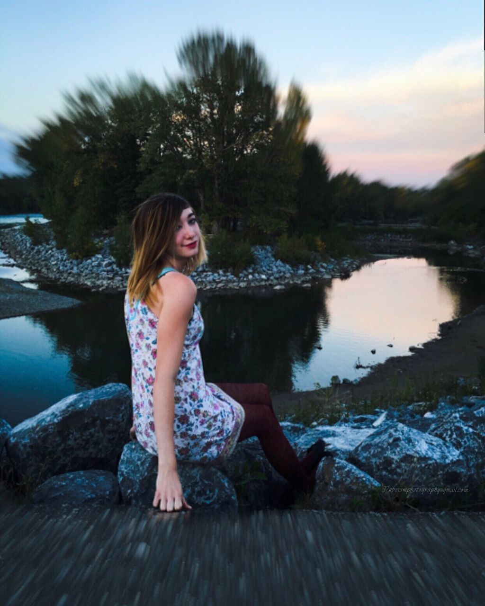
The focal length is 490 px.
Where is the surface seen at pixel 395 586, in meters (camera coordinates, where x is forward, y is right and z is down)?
(1.45, 0.45, 0.83)

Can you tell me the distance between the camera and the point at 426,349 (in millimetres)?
10859

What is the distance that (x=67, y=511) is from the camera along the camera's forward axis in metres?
1.86

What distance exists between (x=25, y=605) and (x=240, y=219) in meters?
25.5

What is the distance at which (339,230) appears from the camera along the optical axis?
37.7 metres

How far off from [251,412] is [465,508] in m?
1.07

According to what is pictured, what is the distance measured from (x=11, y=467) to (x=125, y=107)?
29.4 metres

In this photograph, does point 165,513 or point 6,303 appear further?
point 6,303

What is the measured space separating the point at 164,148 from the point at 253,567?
24140 mm

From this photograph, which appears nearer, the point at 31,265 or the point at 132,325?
the point at 132,325

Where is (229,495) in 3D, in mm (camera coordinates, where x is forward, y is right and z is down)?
(2174, -55, 848)

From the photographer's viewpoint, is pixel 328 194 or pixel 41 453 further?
pixel 328 194

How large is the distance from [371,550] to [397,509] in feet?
1.86

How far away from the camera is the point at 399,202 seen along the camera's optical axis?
9.48ft

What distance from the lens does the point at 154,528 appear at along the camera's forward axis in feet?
5.57

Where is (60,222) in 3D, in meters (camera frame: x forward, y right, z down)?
(27.72, -10.17, -4.50)

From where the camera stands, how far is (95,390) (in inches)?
116

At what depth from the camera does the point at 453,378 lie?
313 inches

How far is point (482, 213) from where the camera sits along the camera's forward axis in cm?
307

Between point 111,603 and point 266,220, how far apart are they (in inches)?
908

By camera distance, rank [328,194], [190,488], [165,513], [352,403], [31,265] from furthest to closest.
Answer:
[328,194] → [31,265] → [352,403] → [190,488] → [165,513]

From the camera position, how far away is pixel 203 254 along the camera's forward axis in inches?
87.5

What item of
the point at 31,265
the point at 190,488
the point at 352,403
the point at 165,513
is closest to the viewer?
the point at 165,513
